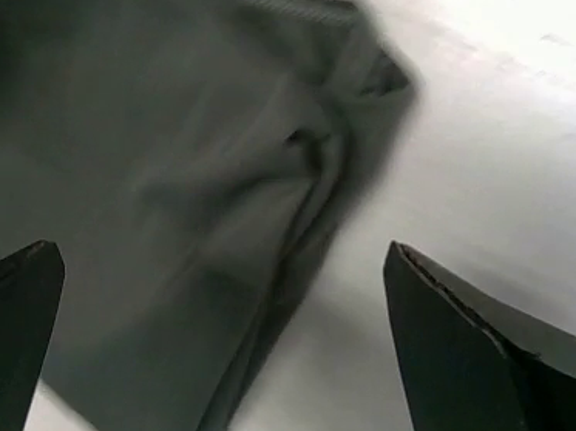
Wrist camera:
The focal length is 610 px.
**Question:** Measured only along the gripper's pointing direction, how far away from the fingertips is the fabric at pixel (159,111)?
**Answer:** Roughly 3.9 in ahead of the tips.

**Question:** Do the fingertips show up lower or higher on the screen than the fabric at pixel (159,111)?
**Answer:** In the frame, the fingertips appear lower than the fabric at pixel (159,111).

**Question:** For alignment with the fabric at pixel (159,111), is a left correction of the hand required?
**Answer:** yes

